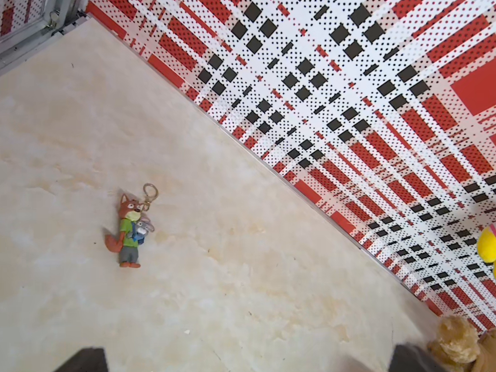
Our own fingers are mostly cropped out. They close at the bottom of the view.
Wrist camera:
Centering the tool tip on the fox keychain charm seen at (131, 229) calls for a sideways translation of five inches left.
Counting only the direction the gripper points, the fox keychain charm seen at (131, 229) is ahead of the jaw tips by nine inches.
